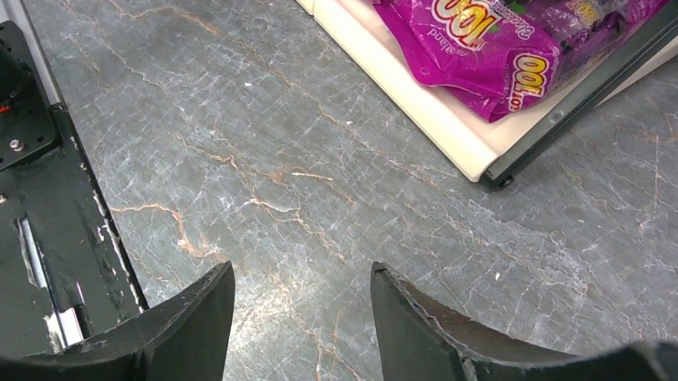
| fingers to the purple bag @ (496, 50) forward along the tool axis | 183mm |
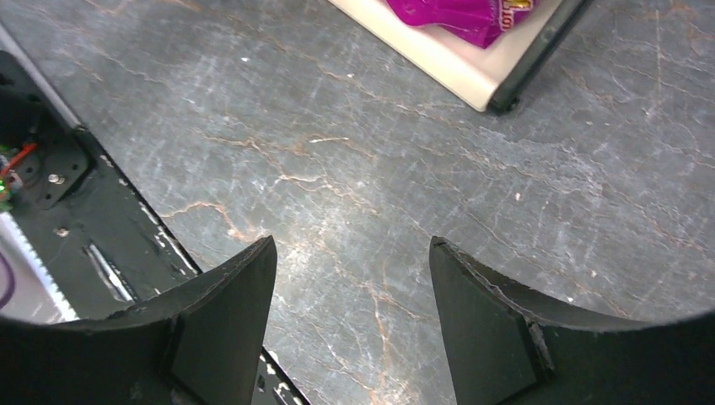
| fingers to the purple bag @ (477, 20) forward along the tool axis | 172mm |
